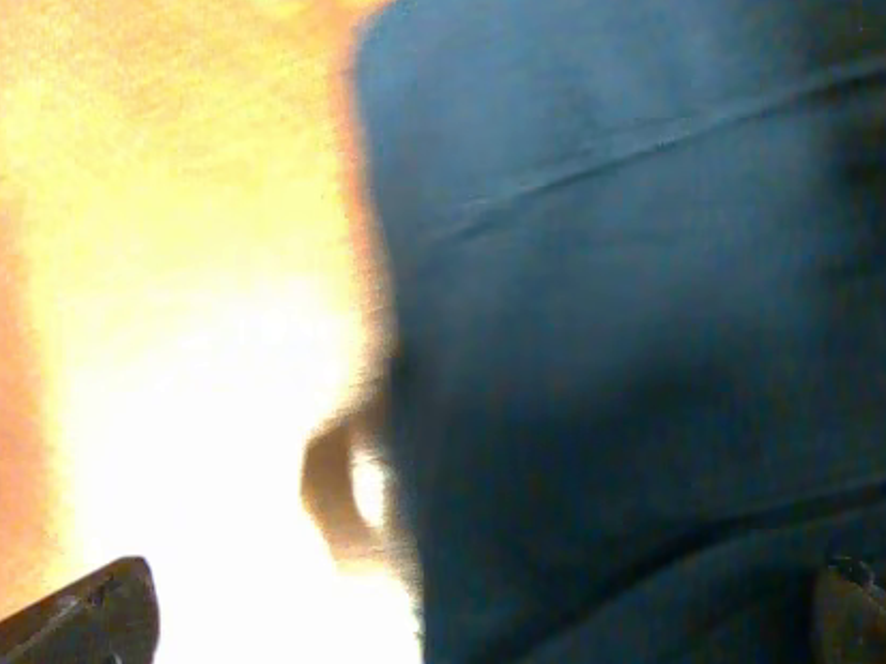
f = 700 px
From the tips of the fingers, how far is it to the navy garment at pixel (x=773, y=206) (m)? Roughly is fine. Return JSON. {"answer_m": 0.08}
